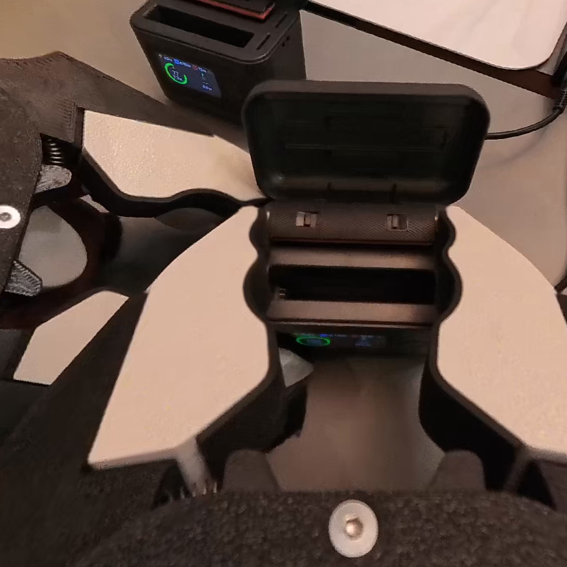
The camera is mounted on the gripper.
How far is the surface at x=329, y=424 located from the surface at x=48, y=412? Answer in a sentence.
The 3D distance between the surface at x=329, y=424 and the surface at x=48, y=412 comes to 11.1 centimeters.
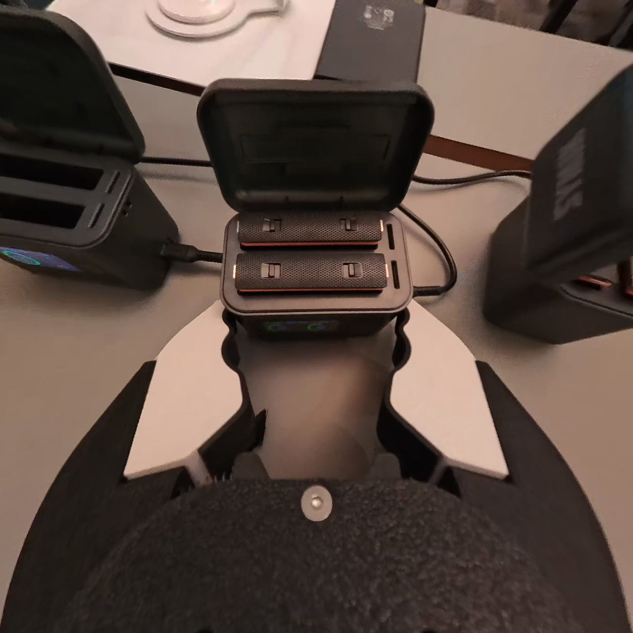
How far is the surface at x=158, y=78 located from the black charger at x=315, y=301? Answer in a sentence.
The 3D distance between the surface at x=158, y=78 and the black charger at x=315, y=301 comes to 23.9 centimeters.
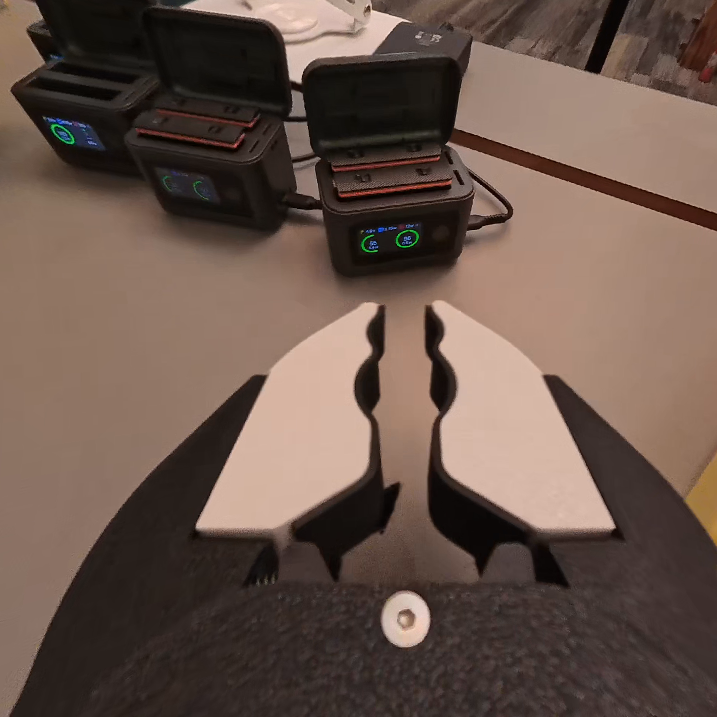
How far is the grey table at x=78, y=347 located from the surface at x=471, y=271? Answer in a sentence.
The 3D distance between the grey table at x=78, y=347 and the surface at x=471, y=271 comes to 20.6 centimeters.
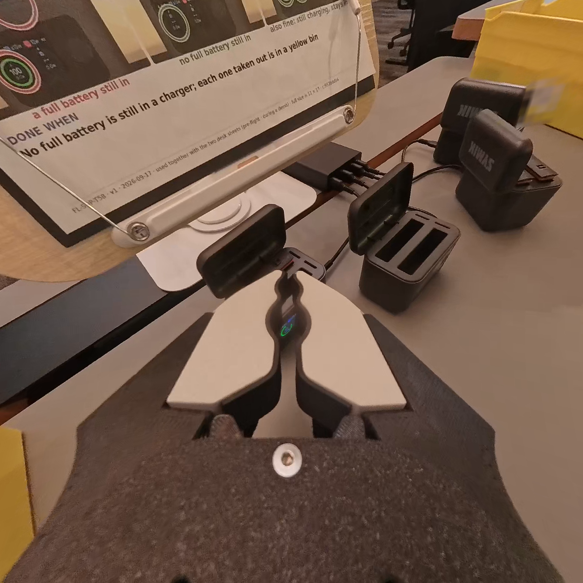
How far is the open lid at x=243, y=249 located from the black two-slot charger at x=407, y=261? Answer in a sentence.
The 3D distance between the open lid at x=243, y=249 and the black two-slot charger at x=407, y=261 comes to 13.1 centimeters.
